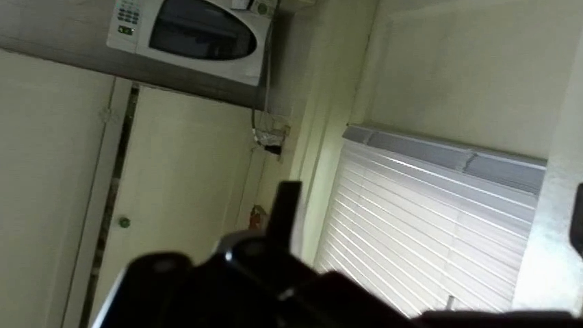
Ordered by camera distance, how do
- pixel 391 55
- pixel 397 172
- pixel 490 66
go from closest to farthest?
pixel 490 66, pixel 397 172, pixel 391 55

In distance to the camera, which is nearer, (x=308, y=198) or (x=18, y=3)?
(x=308, y=198)

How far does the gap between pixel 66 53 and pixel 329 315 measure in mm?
1692

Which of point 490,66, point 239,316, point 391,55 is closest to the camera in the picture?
point 239,316

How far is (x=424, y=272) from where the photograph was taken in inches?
34.28

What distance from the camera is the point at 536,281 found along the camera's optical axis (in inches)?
18.87

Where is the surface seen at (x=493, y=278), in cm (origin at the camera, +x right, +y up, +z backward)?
(29.2, -16.5, -70.6)

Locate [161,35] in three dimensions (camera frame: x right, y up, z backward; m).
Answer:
(-0.385, 0.383, -1.530)

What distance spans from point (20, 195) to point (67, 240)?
17.7 cm

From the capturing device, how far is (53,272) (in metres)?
1.548

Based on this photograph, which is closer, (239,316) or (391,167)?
(239,316)

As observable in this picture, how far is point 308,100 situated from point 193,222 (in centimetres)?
54.6

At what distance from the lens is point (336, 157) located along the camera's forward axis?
1.345 metres

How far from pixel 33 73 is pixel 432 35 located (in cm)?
110.4

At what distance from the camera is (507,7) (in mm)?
808

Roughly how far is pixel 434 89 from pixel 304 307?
3.128 ft

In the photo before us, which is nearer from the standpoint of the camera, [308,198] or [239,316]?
[239,316]

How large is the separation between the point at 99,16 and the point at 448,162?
3.891ft

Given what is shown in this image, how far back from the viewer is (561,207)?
1.527 ft

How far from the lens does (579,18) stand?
0.657m

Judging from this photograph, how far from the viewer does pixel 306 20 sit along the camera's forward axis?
1.452 metres

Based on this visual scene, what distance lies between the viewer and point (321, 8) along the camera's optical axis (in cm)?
134.6

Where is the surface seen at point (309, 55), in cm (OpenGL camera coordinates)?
(5.1, 29.9, -137.0)
